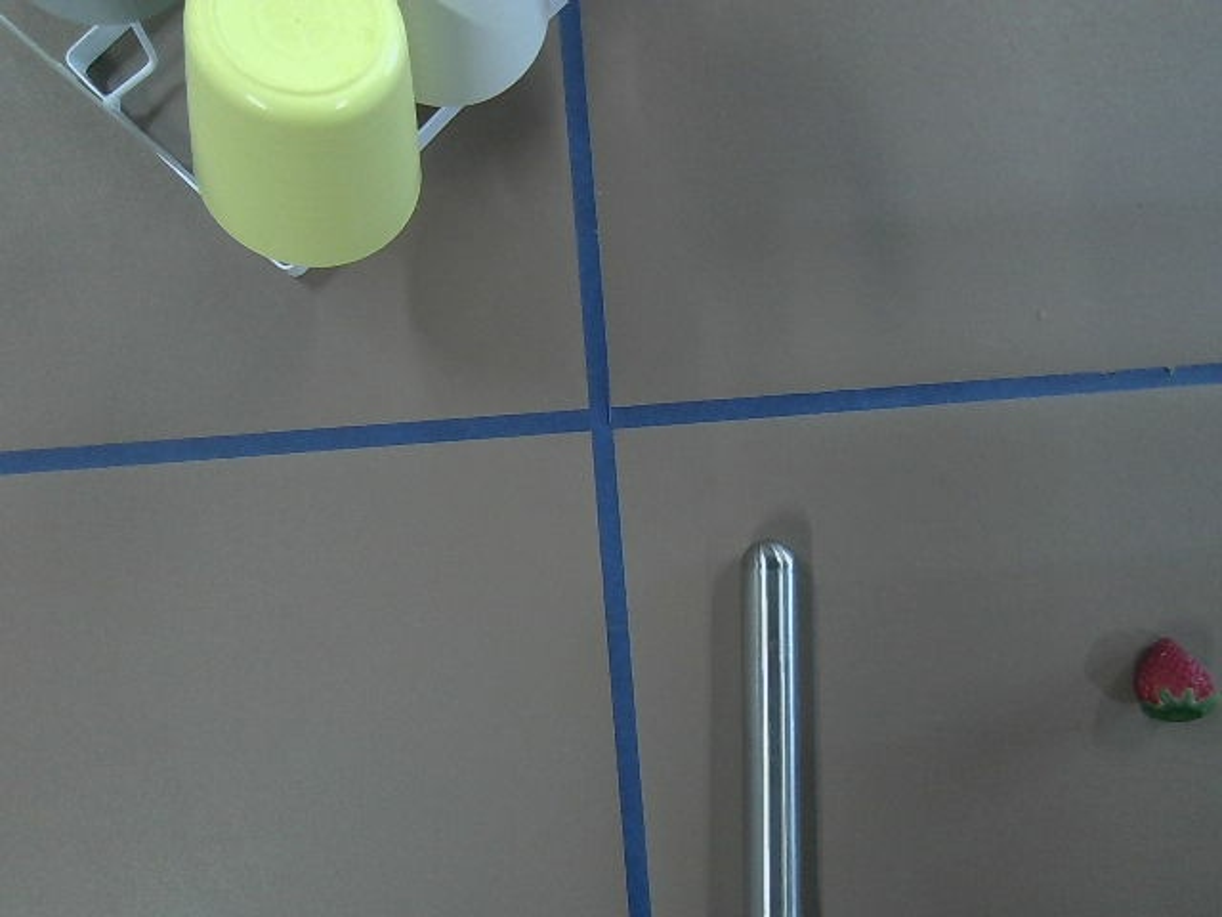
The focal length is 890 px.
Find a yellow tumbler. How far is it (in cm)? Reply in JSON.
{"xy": [298, 85], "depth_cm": 23.5}
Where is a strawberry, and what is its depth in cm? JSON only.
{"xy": [1173, 682], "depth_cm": 38.4}
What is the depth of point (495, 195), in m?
0.393
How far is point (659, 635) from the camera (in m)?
0.394
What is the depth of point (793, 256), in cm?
40.1
